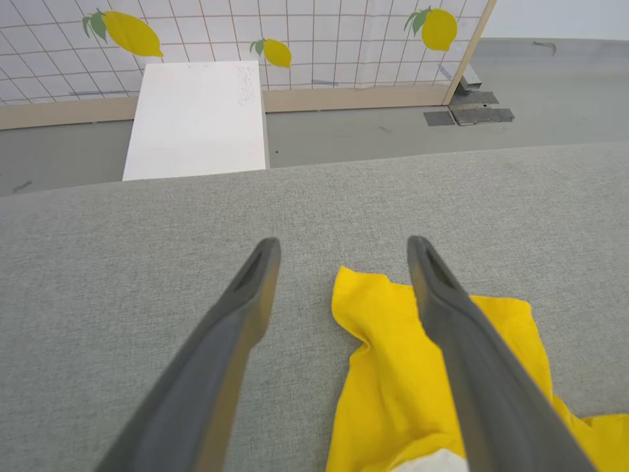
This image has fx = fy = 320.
**Work out which of the white box near (196, 118) and the short sleeve near (384, 366) is closer to the camera. Reply in plain English.**
Depth-wise, of the white box near (196, 118) and the short sleeve near (384, 366), the nearer is the short sleeve.

**How far away from the viewer does the point at (572, 117) sit? Reply in plain English.**
From the viewpoint of this photo, the point at (572, 117) is 32.7 in away.

**Give me the direct distance from the point at (183, 412) to the short sleeve near (384, 366). Reply in plain English.**
In the real scene, the point at (183, 412) and the short sleeve near (384, 366) are separated by 5.3 in, point to point.

**In terms of depth, which comes first from the camera: the point at (568, 181) or the point at (580, 324)? Reply in plain English.**
In the depth comparison of the point at (568, 181) and the point at (580, 324), the closer one is the point at (580, 324).

**Which is further into the scene, the point at (298, 217) or the point at (183, 412)? Reply in plain English.**
Of the point at (298, 217) and the point at (183, 412), the more distant from the viewpoint is the point at (298, 217).

